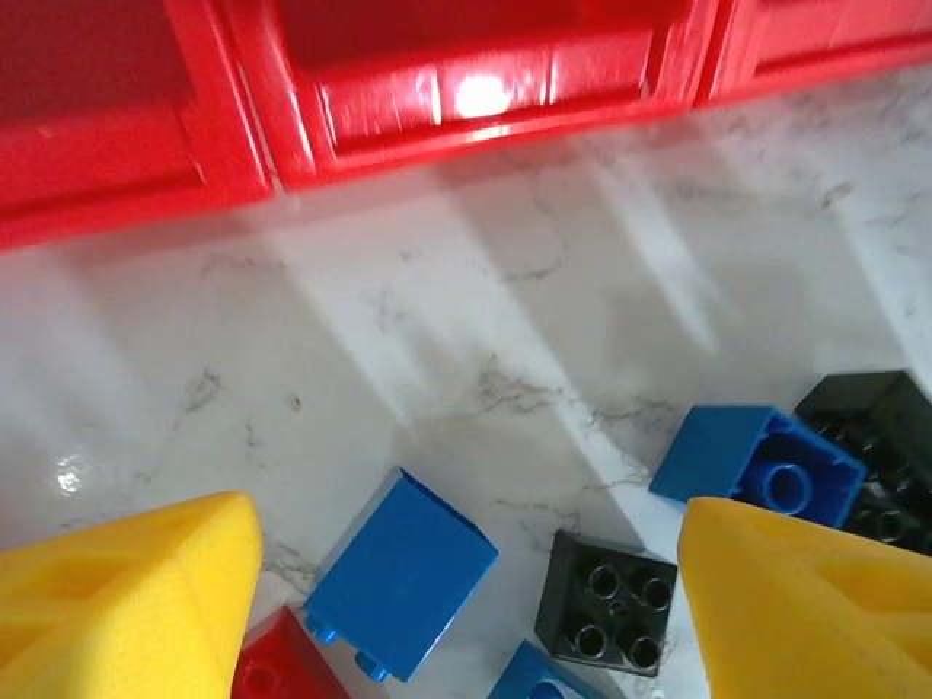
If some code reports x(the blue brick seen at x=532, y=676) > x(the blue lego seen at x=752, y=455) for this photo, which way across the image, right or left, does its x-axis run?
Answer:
left
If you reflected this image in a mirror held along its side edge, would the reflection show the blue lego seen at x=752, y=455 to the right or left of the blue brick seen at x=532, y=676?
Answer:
left
